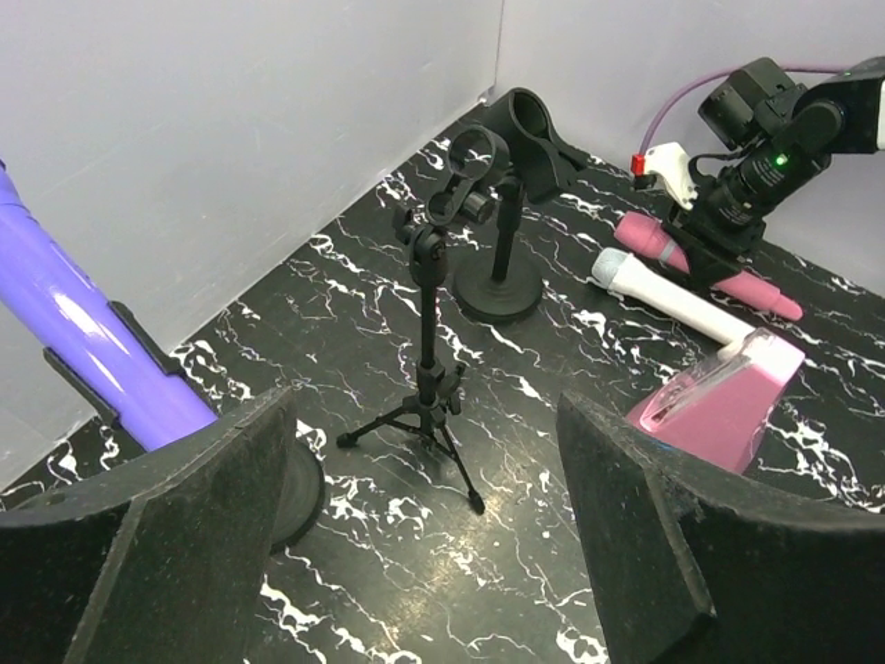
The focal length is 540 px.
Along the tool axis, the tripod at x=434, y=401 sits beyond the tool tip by 18 centimeters.
